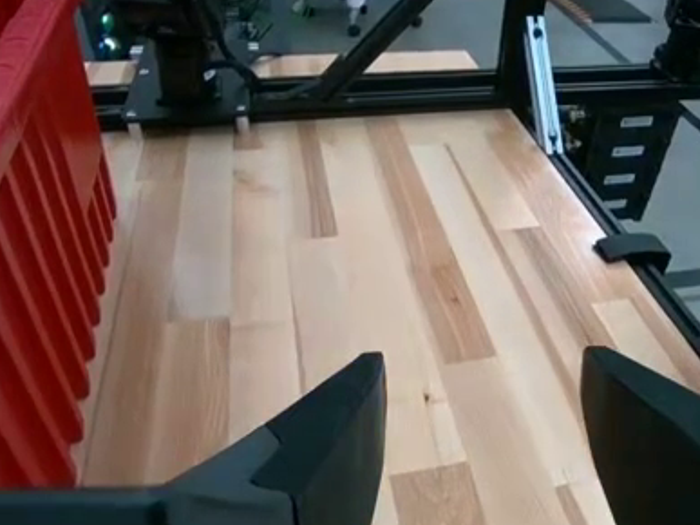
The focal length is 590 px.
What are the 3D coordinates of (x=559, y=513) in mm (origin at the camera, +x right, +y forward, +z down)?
(118, 313, 141)

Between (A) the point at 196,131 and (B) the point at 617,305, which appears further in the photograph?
(A) the point at 196,131

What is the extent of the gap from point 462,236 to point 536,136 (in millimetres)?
212

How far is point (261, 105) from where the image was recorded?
0.670 m

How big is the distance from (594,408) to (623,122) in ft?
2.424

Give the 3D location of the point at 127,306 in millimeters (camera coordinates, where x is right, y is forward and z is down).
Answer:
(-160, 454, 33)

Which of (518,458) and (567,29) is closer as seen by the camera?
(518,458)

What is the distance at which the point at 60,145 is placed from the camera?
354 mm

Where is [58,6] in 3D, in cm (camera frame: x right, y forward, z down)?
(-15.1, 33.5, -13.5)

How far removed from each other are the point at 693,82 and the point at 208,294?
2.164 feet

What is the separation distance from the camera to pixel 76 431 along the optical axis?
346 millimetres

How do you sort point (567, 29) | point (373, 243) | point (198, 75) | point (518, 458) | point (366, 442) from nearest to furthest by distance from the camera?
1. point (366, 442)
2. point (518, 458)
3. point (373, 243)
4. point (198, 75)
5. point (567, 29)

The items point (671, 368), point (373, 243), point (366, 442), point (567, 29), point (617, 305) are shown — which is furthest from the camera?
point (567, 29)

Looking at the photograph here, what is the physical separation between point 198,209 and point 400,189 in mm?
185

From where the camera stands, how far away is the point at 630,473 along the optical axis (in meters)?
0.080

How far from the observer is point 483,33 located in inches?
117.40

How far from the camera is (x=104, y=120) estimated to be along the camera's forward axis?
25.85 inches

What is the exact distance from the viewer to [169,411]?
38.1cm

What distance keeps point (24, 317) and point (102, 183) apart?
22.0cm

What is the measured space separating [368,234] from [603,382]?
1.405 feet

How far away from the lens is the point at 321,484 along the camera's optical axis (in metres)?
0.065

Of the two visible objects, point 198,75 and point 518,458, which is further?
point 198,75

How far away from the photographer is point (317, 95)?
67.7 centimetres
